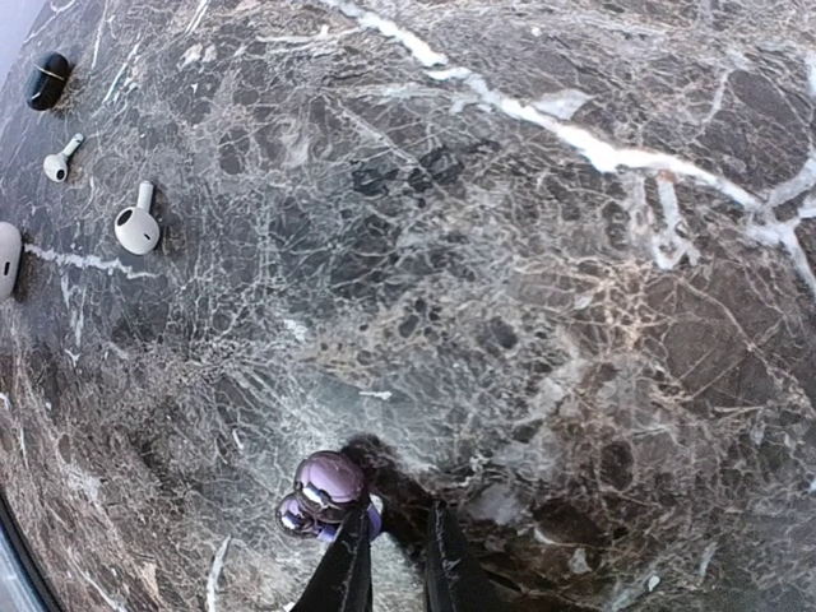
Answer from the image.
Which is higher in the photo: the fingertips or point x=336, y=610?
the fingertips
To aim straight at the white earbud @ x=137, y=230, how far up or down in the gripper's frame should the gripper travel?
0.053 m up
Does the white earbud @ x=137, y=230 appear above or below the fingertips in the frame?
above
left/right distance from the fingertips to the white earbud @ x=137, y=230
0.093 m left
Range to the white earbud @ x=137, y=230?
~0.136 m
